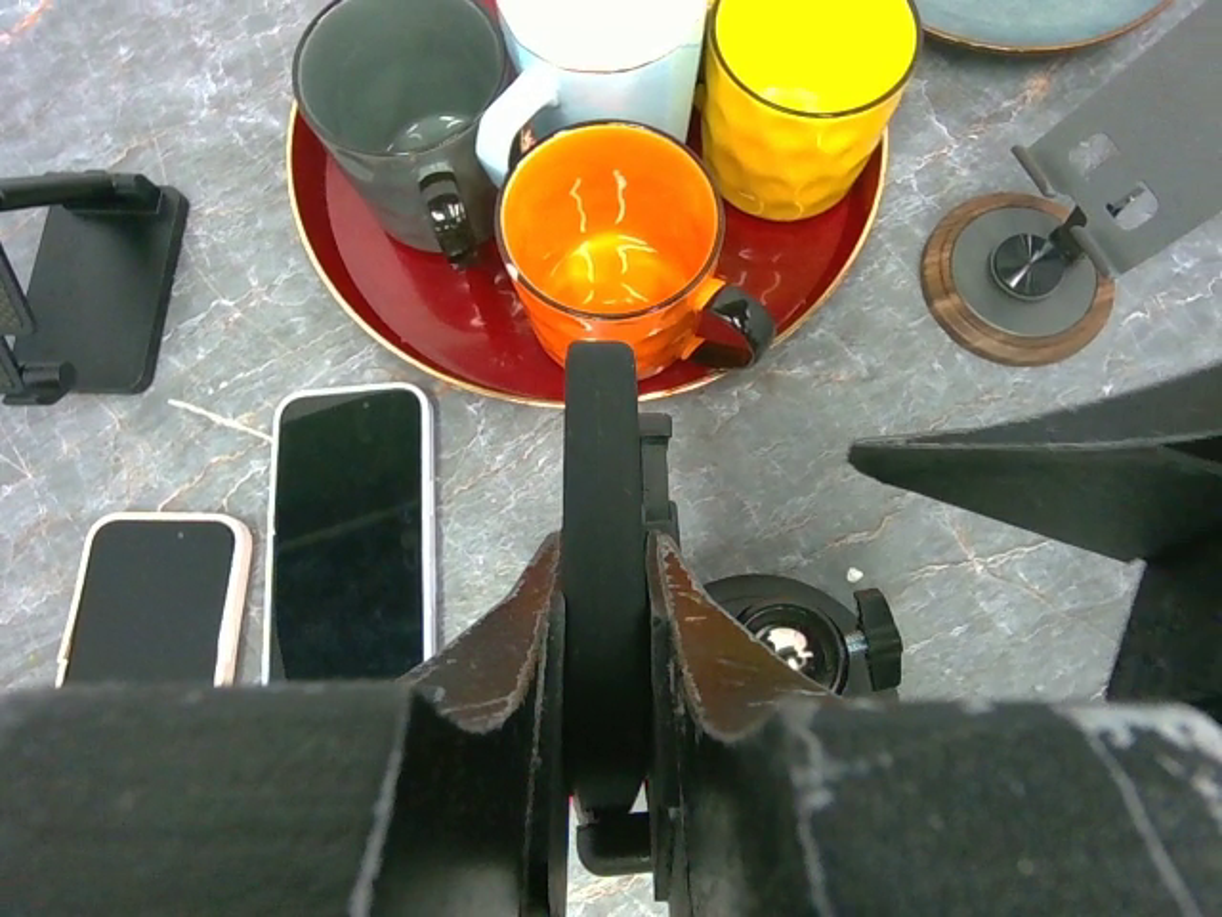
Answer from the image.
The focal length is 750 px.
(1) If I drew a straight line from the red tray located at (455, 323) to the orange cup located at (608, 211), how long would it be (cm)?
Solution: 9.3
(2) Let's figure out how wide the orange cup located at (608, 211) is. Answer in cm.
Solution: 8.3
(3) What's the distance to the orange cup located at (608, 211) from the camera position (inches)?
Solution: 13.7
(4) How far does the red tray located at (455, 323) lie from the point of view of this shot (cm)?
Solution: 37.1
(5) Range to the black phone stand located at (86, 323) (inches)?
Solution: 14.8
